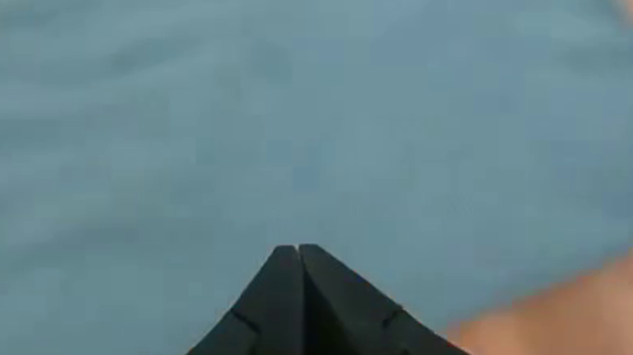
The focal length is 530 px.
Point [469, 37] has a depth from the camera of 9 in.
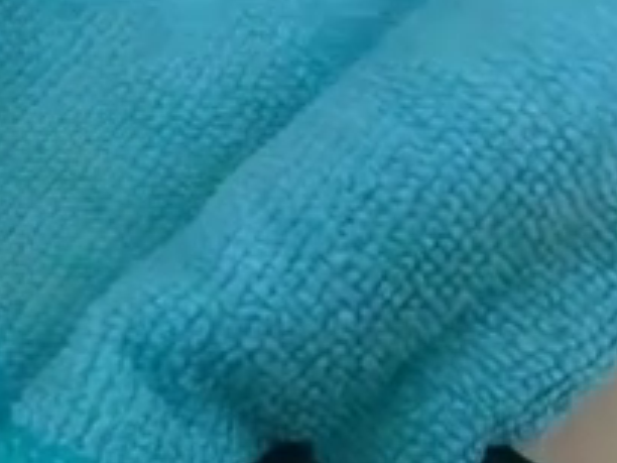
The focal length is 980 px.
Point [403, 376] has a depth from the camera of 4 in.
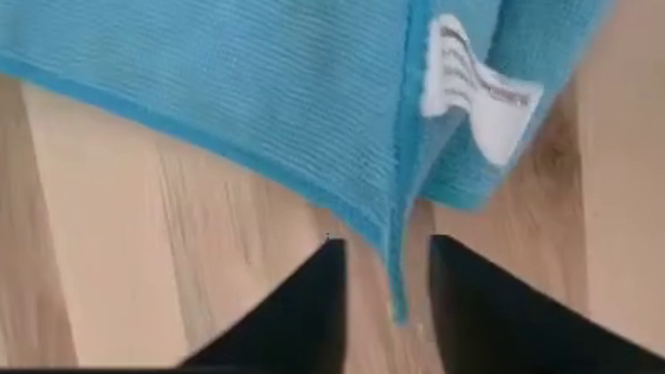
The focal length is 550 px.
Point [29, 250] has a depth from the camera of 8 in.
